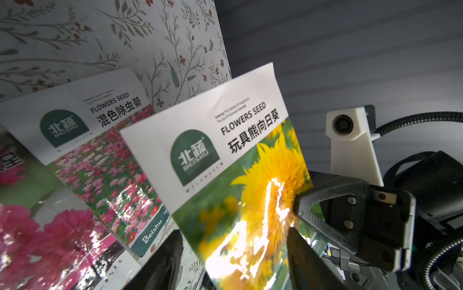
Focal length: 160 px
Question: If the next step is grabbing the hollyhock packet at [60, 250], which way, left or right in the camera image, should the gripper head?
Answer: Left.

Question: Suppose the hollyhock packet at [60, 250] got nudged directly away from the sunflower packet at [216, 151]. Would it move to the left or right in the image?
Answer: Left.

